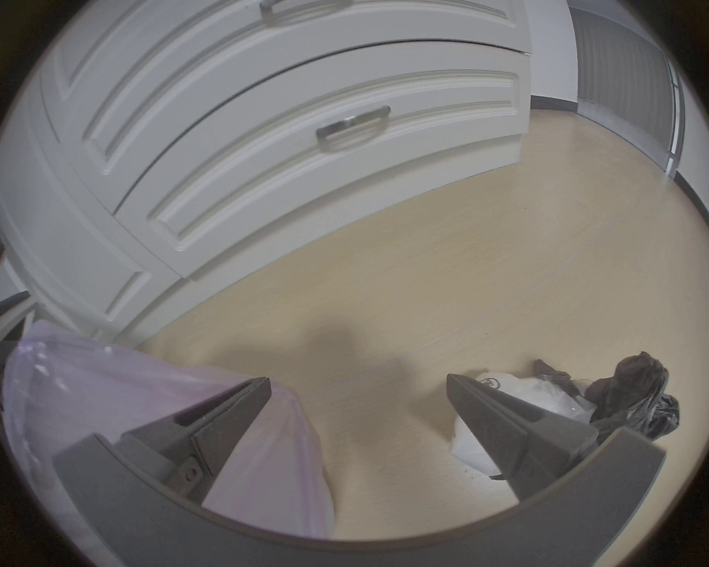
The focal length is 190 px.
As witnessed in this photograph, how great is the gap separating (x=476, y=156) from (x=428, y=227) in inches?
8.14

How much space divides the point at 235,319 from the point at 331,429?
0.832 feet

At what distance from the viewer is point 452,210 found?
0.303 meters

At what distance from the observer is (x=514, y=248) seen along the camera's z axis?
226 millimetres

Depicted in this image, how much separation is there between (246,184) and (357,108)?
0.188 m

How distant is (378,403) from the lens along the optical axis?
0.180 meters

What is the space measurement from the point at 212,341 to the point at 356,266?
0.304 meters

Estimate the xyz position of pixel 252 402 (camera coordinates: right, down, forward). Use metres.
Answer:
(-0.045, 0.052, 0.070)

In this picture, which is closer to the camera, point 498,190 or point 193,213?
point 193,213

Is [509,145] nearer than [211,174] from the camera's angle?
No

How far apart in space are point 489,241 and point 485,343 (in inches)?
6.18

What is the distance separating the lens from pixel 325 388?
205mm

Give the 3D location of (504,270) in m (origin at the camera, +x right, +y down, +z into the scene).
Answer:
(0.198, -0.018, 0.215)

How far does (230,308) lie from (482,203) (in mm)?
516

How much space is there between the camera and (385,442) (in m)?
0.156

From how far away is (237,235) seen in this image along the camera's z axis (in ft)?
0.943

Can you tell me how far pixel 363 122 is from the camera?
0.210 meters

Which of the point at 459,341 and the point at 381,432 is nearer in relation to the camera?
the point at 381,432

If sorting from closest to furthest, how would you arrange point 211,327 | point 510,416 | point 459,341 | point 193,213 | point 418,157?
point 510,416
point 459,341
point 193,213
point 418,157
point 211,327

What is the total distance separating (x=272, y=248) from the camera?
13.39 inches

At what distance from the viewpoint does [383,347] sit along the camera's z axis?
0.702 ft

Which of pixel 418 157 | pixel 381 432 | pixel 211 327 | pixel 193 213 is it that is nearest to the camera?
pixel 381 432

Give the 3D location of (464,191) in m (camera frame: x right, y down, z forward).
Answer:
(0.215, -0.182, 0.323)
